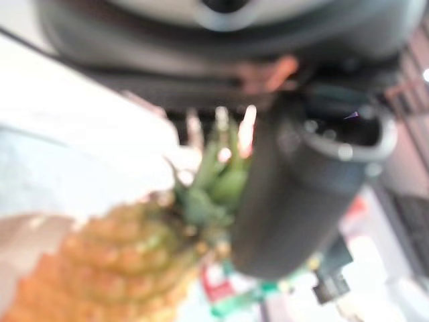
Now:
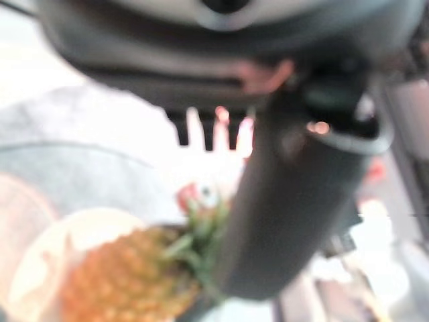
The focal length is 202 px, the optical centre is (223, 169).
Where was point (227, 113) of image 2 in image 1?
hidden
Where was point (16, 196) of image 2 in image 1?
out of view
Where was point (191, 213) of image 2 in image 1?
moved
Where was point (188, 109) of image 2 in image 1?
on the gripper
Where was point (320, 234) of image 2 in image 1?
on the gripper
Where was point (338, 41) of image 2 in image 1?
on the gripper
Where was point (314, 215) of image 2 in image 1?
on the gripper
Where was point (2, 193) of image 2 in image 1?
out of view
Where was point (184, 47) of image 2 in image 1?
on the gripper
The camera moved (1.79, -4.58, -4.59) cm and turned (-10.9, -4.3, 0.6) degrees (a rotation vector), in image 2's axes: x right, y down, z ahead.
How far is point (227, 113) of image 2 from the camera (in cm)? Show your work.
Match in image 1: hidden, so can't triangulate
Depth by eye: about 13.0 cm
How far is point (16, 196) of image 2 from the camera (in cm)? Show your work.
Match in image 1: out of view, so can't triangulate
Depth by eye: about 17.0 cm
